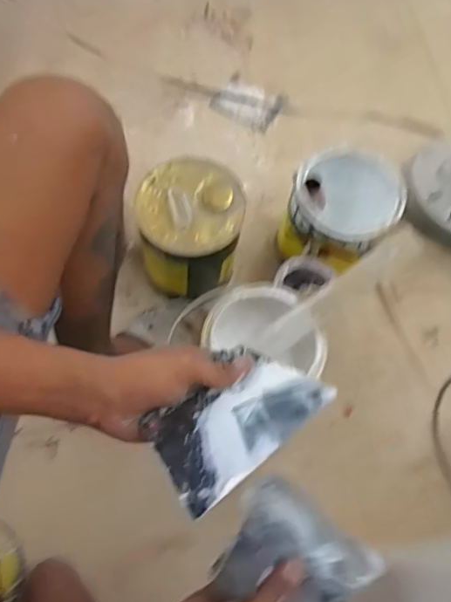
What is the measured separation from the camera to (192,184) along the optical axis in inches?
30.34

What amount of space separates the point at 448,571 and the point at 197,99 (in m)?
1.07

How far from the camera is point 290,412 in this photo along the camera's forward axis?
0.41 m

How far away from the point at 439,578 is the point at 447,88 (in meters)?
1.00

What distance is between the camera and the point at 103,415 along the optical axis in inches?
16.04

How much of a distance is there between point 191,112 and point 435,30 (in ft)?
1.86

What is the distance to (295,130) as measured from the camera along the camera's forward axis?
104.9 cm

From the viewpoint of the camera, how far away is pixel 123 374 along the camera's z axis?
0.41 meters

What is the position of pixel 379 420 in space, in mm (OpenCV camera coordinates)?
(251, 195, 857)

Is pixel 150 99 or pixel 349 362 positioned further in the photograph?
pixel 150 99

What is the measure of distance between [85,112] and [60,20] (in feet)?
2.89

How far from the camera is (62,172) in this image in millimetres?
467

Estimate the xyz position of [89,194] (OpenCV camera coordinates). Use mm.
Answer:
(-137, -108, 493)

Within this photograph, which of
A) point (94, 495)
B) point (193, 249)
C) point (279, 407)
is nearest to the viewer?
point (279, 407)

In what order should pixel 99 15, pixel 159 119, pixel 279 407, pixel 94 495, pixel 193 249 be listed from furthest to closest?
pixel 99 15 → pixel 159 119 → pixel 94 495 → pixel 193 249 → pixel 279 407

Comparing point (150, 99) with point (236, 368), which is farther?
point (150, 99)

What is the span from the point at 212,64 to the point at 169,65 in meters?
0.09

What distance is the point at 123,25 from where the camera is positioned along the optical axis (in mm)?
1173

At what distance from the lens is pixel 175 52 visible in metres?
1.06

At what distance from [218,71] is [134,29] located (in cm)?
28.5

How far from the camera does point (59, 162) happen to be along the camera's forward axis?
0.46 m

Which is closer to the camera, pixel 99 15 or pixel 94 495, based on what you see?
pixel 94 495

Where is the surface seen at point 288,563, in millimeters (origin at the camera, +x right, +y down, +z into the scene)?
(49, 210, 417)
